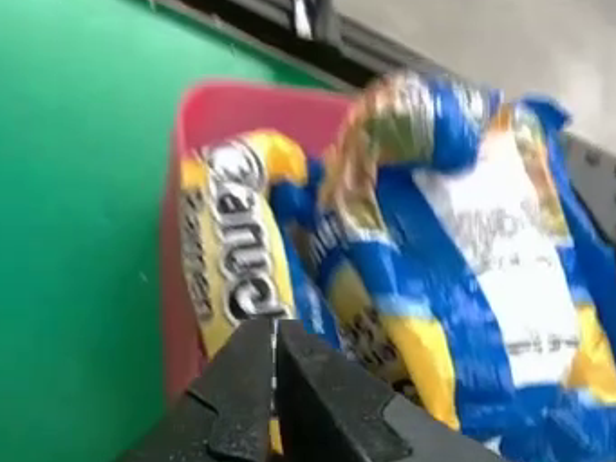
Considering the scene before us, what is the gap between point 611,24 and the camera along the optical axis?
224.7cm

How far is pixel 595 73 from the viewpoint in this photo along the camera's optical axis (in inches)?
81.85

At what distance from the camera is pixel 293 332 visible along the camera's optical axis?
9.9 centimetres

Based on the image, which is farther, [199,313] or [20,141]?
[20,141]

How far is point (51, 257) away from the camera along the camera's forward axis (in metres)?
0.226

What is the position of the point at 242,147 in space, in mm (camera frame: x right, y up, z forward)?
(-20, 25, 175)

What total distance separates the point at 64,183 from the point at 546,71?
1.987 meters

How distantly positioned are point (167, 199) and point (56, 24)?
0.112 metres

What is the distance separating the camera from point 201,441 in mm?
62

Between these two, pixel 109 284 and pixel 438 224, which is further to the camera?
pixel 109 284

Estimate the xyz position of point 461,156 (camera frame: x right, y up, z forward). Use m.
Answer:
(0.041, 0.020, 0.170)

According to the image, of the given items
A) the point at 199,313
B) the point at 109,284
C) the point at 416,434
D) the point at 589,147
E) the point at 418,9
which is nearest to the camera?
the point at 416,434

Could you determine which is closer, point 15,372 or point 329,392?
point 329,392

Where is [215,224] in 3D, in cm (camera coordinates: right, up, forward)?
(-2.6, 0.2, 16.3)

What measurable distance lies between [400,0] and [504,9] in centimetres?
40.8

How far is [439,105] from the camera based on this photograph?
164mm

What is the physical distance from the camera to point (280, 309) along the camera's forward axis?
15.4cm

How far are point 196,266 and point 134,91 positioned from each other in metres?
0.149

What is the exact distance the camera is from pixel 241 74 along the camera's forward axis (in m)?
0.308

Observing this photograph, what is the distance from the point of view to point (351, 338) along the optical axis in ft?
0.523

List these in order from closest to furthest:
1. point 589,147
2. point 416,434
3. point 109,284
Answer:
point 416,434 < point 109,284 < point 589,147

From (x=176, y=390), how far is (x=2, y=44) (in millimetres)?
177

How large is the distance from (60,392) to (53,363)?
0.037ft
